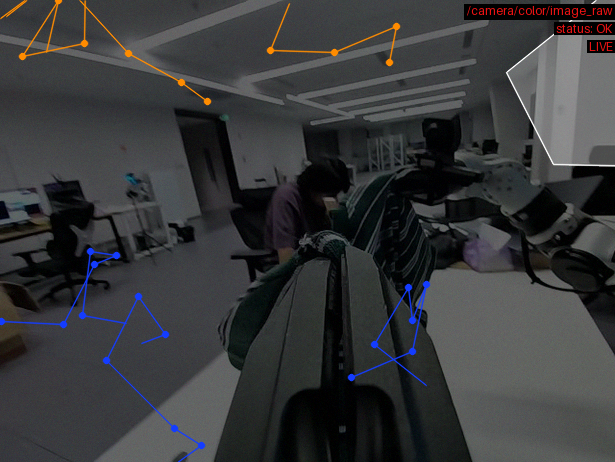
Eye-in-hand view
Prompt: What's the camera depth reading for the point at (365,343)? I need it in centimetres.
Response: Around 6.0 cm

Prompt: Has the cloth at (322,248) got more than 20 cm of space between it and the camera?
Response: Nope

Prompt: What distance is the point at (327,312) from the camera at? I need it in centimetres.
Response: Around 6.9 cm

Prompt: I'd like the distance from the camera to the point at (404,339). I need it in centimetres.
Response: Around 6.2 cm

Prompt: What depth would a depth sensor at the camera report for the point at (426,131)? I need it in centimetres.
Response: Around 38.7 cm

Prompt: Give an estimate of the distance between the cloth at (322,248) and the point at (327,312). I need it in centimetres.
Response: Around 3.2 cm

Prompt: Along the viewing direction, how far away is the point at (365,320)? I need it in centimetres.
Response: Around 6.4 cm

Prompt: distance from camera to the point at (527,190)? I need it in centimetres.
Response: Around 39.1 cm

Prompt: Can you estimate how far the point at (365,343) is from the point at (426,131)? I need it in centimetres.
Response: Around 39.5 cm

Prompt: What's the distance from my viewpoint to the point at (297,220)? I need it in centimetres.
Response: Around 118.4 cm

